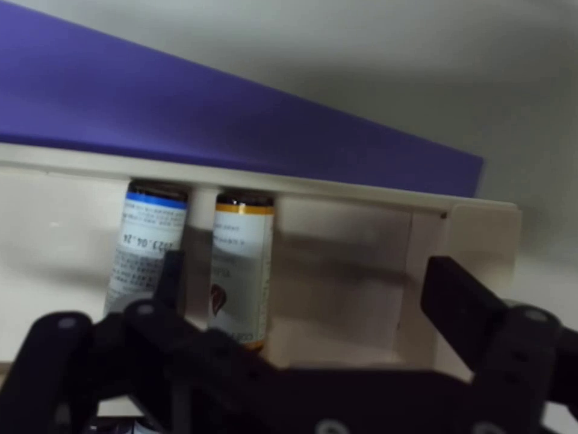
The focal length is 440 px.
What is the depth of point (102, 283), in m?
0.181
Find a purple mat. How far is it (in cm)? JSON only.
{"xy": [17, 79], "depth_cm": 17.0}
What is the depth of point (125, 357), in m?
0.113
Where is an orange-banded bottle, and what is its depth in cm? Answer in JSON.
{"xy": [242, 272], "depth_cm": 16.8}
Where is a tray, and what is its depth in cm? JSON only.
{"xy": [35, 259], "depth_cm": 17.4}
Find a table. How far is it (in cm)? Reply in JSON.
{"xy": [379, 35], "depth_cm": 20.3}
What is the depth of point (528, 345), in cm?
9.6
